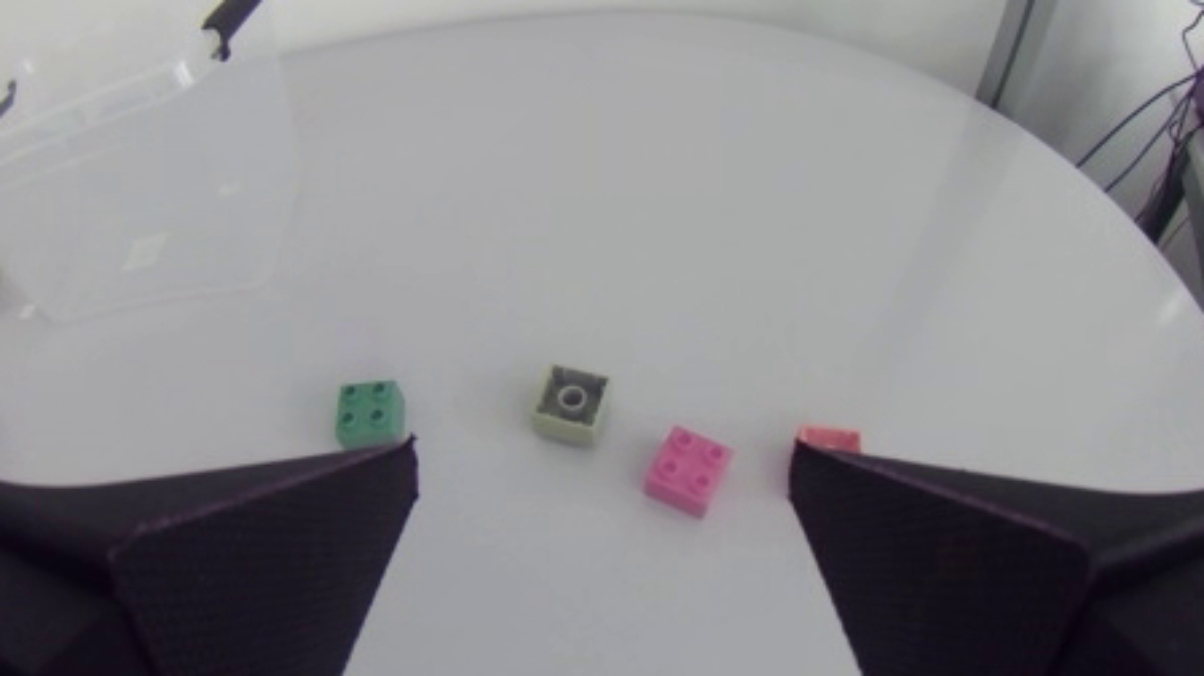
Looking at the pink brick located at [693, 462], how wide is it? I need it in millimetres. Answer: 29 mm
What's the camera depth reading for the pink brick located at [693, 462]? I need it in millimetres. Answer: 273 mm
